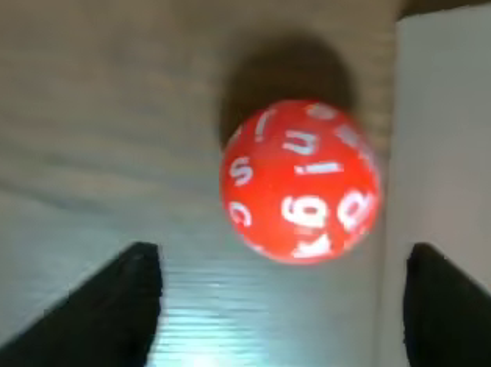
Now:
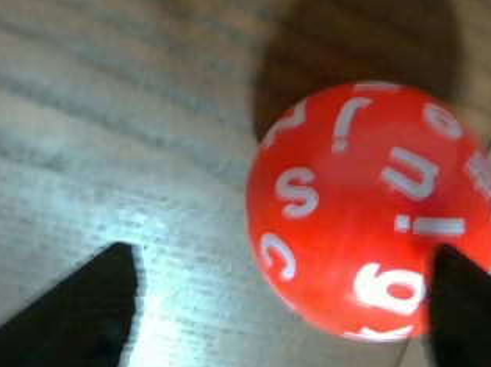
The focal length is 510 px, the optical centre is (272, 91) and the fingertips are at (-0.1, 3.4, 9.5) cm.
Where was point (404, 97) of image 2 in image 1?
[296, 104]
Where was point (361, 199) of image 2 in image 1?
[274, 163]
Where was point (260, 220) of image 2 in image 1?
[226, 196]
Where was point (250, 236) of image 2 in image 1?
[225, 208]
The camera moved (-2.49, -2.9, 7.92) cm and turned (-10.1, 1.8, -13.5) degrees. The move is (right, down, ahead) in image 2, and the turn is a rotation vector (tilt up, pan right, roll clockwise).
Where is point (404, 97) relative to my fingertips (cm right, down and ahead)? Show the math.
In image 1: (296, 104)
Lens distortion: small
Without the rotation = (296, 104) rotated by (10.1, -1.8, 13.5) degrees = (287, 18)
Shift in x = 287 - 404 = -117 px
Pixels from centre = 287 - 272 = 15 px
Depth = (focal length * move right - pixels from centre * move ahead) / shift = (510 * (-2.49) - 15 * 7.92) / (-117) = (-1269.9 - 118.8) / (-117) = -1388.7 / (-117) = 11.9 cm
Right of the camera = (x - centre x) * depth / focal length = (404 - 272) * 11.9 / 510 = 3.1 cm
Down from the camera = (y - centre y) * depth / focal length = (97 - 91) * 11.9 / 510 = 0.1 cm
From the fingertips = (right, down, depth) - fingertips = (3.1, 0.1, 11.9) - (-0.1, 3.4, 9.5) = (3.2, -3.3, 2.4) cm
Between the fingers? no
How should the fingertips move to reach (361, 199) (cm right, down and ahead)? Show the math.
In image 1: (274, 163)
Lens distortion: small
Without the rotation = (274, 163) rotated by (10.1, -1.8, 13.5) degrees = (252, 70)
Shift in y = 70 - 199 = -129 px
Pixels from centre = 70 - 91 = -21 px
Depth = (focal length * move down - pixels from centre * move ahead) / shift = (510 * (-2.9) - (-21) * 7.92) / (-129) = (-1479 - (-166.32)) / (-129) = -1312.68 / (-129) = 10.2 cm
Right of the camera = (x - centre x) * depth / focal length = (361 - 272) * 10.2 / 510 = 1.8 cm
Down from the camera = (y - centre y) * depth / focal length = (199 - 91) * 10.2 / 510 = 2.2 cm
From the fingertips = (right, down, depth) - fingertips = (1.8, 2.2, 10.2) - (-0.1, 3.4, 9.5) = (1.9, -1.2, 0.7) cm
Between the fingers? maybe
